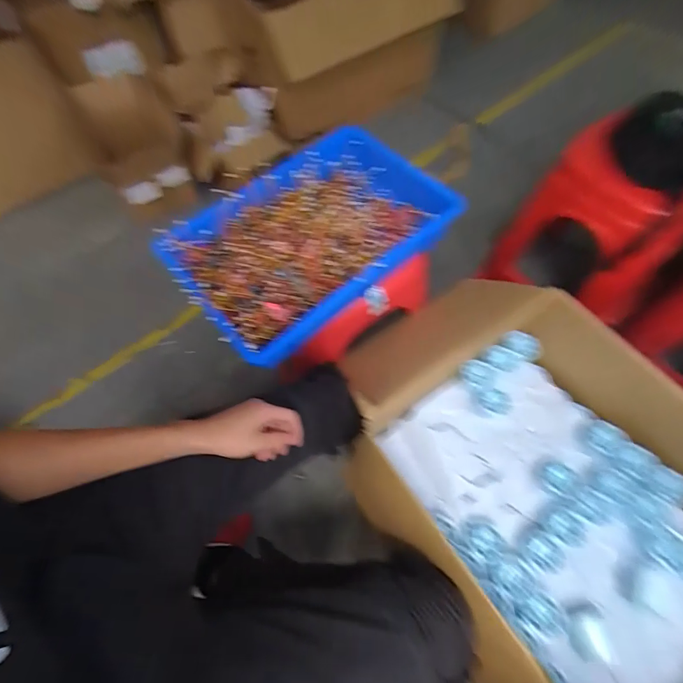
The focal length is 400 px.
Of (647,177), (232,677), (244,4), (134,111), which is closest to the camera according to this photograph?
(232,677)

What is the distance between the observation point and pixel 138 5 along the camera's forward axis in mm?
1152

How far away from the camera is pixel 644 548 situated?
62.5 cm

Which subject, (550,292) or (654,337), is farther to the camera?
(654,337)

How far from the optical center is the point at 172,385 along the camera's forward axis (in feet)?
3.526

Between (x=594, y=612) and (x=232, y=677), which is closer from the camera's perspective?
(x=232, y=677)

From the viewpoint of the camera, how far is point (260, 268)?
0.636m

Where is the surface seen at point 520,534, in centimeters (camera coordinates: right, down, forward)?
(29.5, 31.9, 65.4)

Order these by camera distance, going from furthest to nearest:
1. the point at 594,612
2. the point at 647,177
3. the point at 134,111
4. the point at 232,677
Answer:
the point at 134,111 > the point at 647,177 > the point at 594,612 > the point at 232,677

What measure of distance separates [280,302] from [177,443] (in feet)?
0.884

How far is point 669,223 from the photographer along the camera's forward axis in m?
0.761

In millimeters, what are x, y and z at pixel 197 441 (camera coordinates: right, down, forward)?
(-166, 116, 457)

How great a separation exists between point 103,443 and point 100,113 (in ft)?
4.089

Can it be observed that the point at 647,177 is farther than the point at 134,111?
No

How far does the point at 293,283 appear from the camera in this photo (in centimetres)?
63.8

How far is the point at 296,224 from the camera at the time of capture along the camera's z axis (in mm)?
657

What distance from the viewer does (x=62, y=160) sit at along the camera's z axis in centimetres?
126.9

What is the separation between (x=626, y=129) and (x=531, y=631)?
0.921 meters

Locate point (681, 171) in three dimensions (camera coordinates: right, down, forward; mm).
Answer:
(695, -347, 810)

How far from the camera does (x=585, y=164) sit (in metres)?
0.851

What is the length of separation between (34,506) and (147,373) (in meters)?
0.735

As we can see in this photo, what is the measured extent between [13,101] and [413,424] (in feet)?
4.943

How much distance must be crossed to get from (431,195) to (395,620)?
24.83 inches
